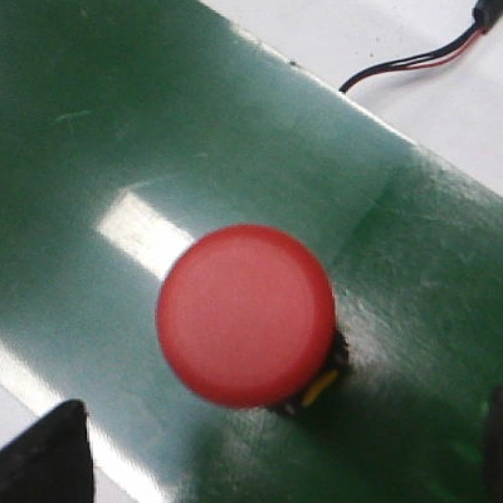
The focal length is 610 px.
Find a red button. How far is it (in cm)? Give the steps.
Pixel: (244, 307)
Edge pixels: (245, 225), (245, 406)
Apparent size = 406 - 225 = 181 px
True size ≈ 3.4 cm
Depth = focal length × true size / apparent size = 610 × 3.4 / 181 = 11.5 cm
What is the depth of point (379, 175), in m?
0.199
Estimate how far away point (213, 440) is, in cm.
18.8
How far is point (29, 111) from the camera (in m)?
0.215
